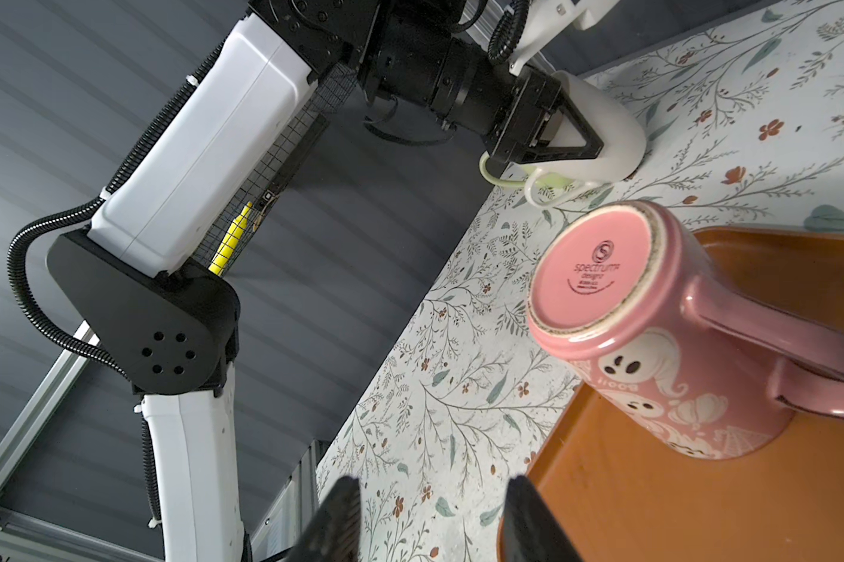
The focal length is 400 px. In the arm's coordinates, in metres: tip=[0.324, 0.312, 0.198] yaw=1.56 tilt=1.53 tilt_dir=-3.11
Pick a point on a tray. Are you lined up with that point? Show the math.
Tray: at (687, 537)
Where the gripper would land if lowered vertically: below the picture
Offset right in the picture ~ -0.004 m
Offset up in the picture ~ 0.056 m
Picture right, in the arm's axes = (cos(yaw), sin(yaw)) = (cos(1.56), sin(1.56)) = (0.011, 1.000)
Picture up, in the arm's axes = (-sin(yaw), cos(yaw)) = (-1.000, 0.011)
Move = offset right * picture right + offset up * picture up = -0.004 * (0.011, 1.000) + 0.056 * (-1.000, 0.011) = (-0.056, -0.003) m
Goal = tip + move = (0.324, 0.312) + (-0.056, -0.003) = (0.268, 0.309) m
Distance to move = sqrt((-0.056)**2 + (-0.003)**2) = 0.056 m
Lined up (within 0.02 m)? 0.056 >= 0.02, so no
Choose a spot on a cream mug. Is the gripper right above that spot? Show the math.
Cream mug: at (615, 128)
Where the gripper would land if lowered vertically: below the picture
Offset right in the picture ~ 0.122 m
Offset up in the picture ~ 0.317 m
Picture right, in the arm's axes = (cos(yaw), sin(yaw)) = (cos(1.56), sin(1.56)) = (0.011, 1.000)
Picture up, in the arm's axes = (-sin(yaw), cos(yaw)) = (-1.000, 0.011)
Move = offset right * picture right + offset up * picture up = 0.122 * (0.011, 1.000) + 0.317 * (-1.000, 0.011) = (-0.316, 0.125) m
Goal = tip + move = (0.324, 0.312) + (-0.316, 0.125) = (0.008, 0.437) m
Distance to move = sqrt((-0.316)**2 + 0.125**2) = 0.340 m
Lined up (within 0.02 m)? 0.340 >= 0.02, so no
